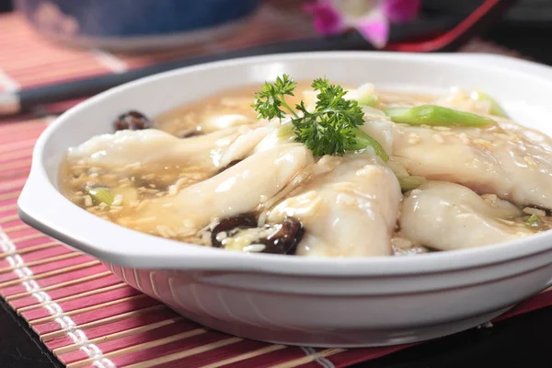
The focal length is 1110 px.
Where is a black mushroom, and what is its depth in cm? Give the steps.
Pixel: (270, 242)
Endpoints: (212, 228), (302, 237)
Apparent size = sqrt((302 - 212)**2 + (237 - 228)**2) = 90 px
Physical size ~ 3.1 cm
Depth = focal length * physical size / apparent size = 1110 * 3.1 / 90 = 38.2 cm
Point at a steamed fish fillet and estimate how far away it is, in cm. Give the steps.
Pixel: (167, 147)
Endpoints: (68, 153), (267, 132)
Apparent size = sqrt((267 - 68)**2 + (153 - 132)**2) = 200 px
Physical size ~ 8.3 cm
Depth = focal length * physical size / apparent size = 1110 * 8.3 / 200 = 46.1 cm
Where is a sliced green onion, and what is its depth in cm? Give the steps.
Pixel: (436, 117)
Endpoints: (384, 111), (494, 120)
Apparent size = sqrt((494 - 384)**2 + (120 - 111)**2) = 110 px
Physical size ~ 4.5 cm
Depth = focal length * physical size / apparent size = 1110 * 4.5 / 110 = 45.4 cm
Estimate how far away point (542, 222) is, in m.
0.42
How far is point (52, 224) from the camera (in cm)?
37.1
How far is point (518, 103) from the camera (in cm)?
52.8
